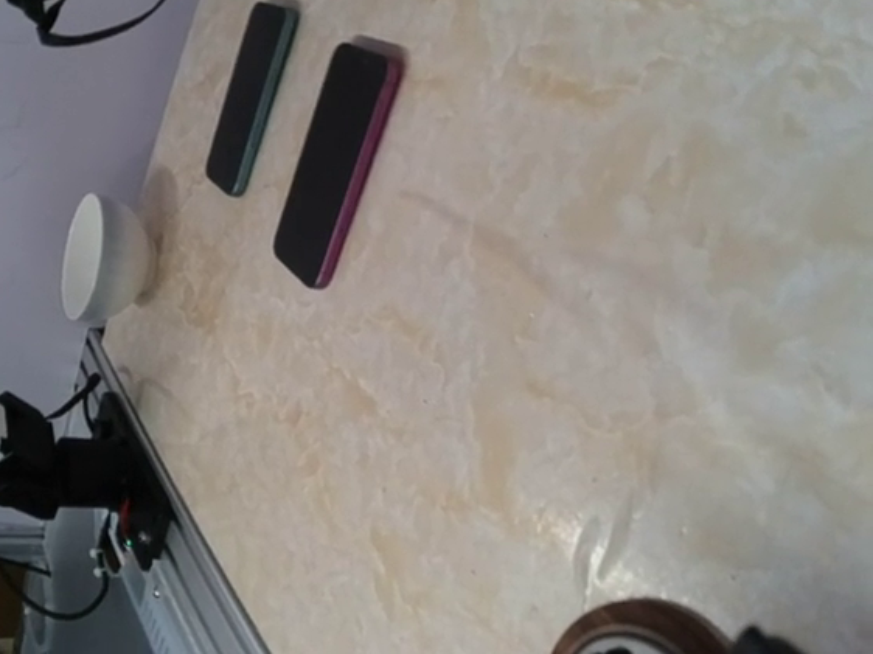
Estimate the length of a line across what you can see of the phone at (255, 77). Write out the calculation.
True span ≈ 14.5 cm
Endpoints: (221, 189), (278, 6)
Apparent span = √((278 − 221)² + (189 − 6)²) = 192 px
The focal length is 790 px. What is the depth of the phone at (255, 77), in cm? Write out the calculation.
Distance = focal length × true span / apparent span = 790 × 14.5 / 192 = 59.7 cm
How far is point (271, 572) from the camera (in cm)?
48.9
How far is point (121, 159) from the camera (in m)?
0.809
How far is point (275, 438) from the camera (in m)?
0.505
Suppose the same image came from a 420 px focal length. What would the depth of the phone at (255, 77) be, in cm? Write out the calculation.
Distance = focal length × true span / apparent span = 420 × 14.5 / 192 = 31.7 cm
